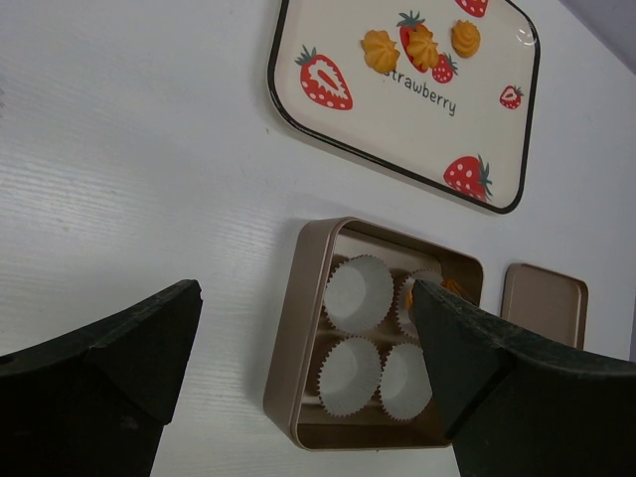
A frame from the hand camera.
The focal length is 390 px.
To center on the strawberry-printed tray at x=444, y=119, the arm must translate right.
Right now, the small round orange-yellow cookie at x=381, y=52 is 31.0 cm from the gripper tips.
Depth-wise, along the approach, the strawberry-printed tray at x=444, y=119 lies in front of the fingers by 30.1 cm.
